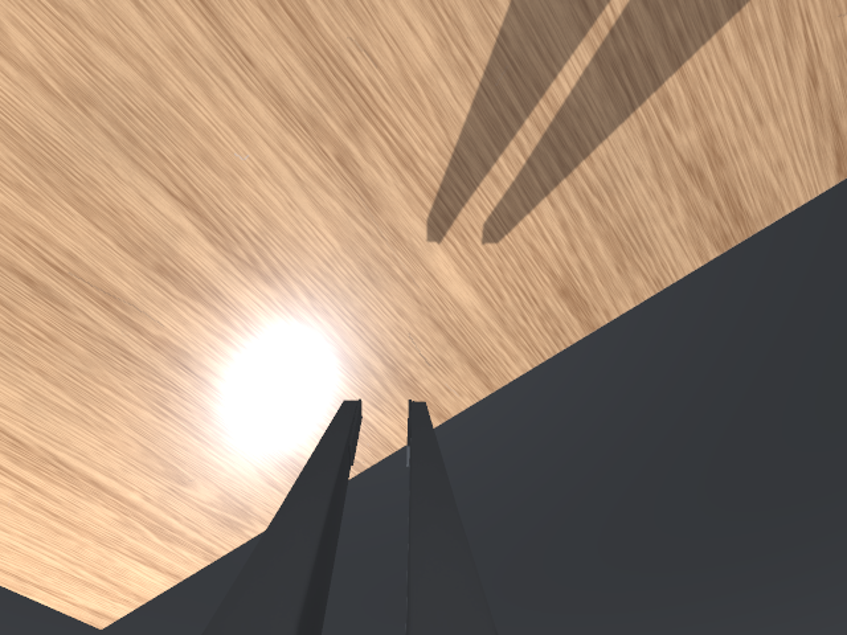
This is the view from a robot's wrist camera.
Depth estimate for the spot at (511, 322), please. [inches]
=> 8 inches.
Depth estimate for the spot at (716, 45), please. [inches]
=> 6 inches.
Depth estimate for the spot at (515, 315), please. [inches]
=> 8 inches.
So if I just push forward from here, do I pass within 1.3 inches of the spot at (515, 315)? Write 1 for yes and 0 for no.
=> 0
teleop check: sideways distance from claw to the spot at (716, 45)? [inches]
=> 5 inches right.
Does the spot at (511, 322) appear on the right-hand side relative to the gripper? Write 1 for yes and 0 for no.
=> 1
